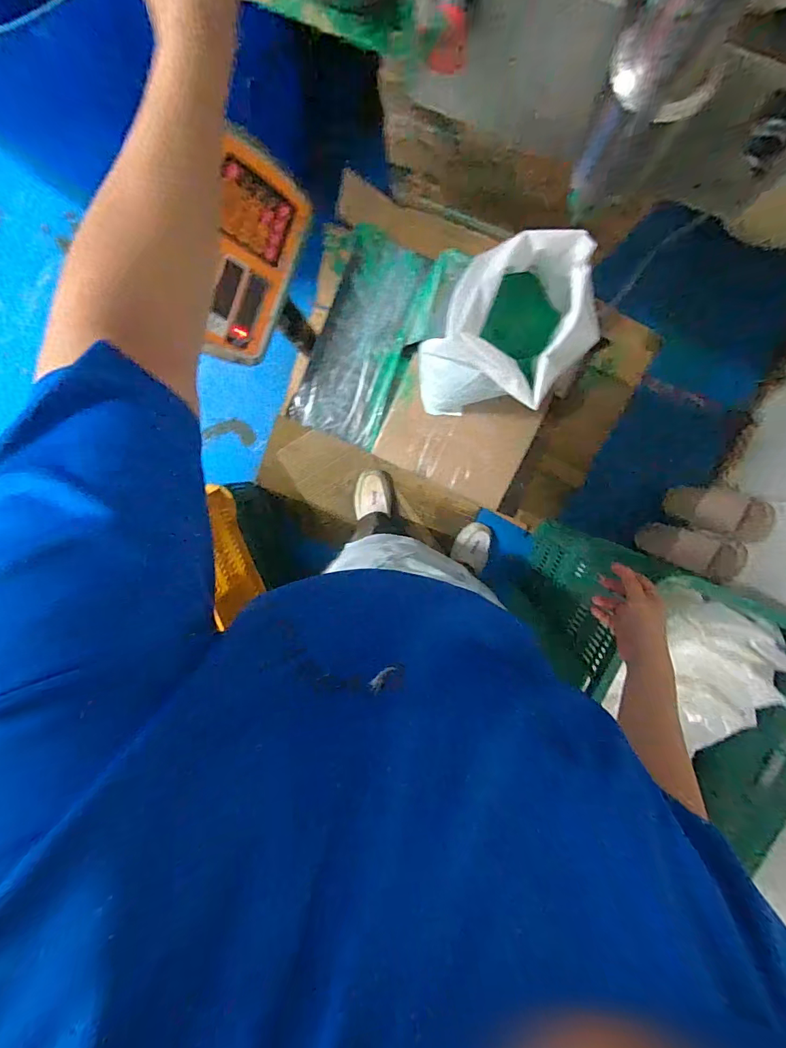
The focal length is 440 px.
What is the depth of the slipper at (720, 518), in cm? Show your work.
Edge pixels: (665, 496), (775, 526)
True span across the line of sight: about 27.5 cm
Span in pixels = sqrt((775 - 665)^2 + (526 - 496)^2) = 114 px
Distance from the camera = focal length * true span / span in pixels = 440 * 27.5 / 114 = 106.1 cm
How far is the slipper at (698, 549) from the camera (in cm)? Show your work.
Edge pixels: (637, 533), (743, 569)
True span across the line of sight: about 27.9 cm
Span in pixels = sqrt((743 - 637)^2 + (569 - 533)^2) = 112 px
Distance from the camera = focal length * true span / span in pixels = 440 * 27.9 / 112 = 109.6 cm
